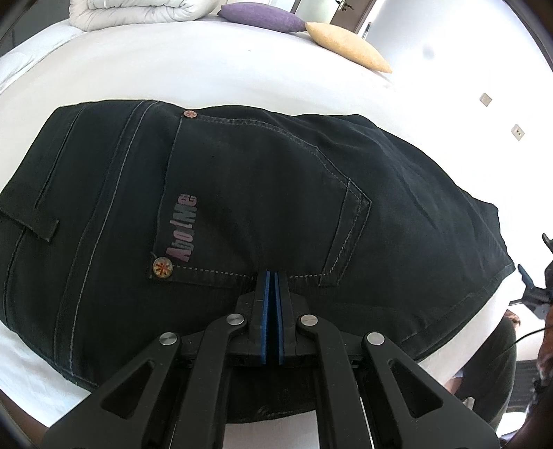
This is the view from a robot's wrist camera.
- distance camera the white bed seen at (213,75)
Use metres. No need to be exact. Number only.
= 0.27
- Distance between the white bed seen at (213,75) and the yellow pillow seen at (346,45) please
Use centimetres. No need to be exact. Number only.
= 78
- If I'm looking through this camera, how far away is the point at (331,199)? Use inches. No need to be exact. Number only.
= 7
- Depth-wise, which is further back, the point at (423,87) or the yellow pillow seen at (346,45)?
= point at (423,87)
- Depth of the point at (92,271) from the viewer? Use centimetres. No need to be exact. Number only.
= 9
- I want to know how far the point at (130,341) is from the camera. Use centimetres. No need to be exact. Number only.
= 8
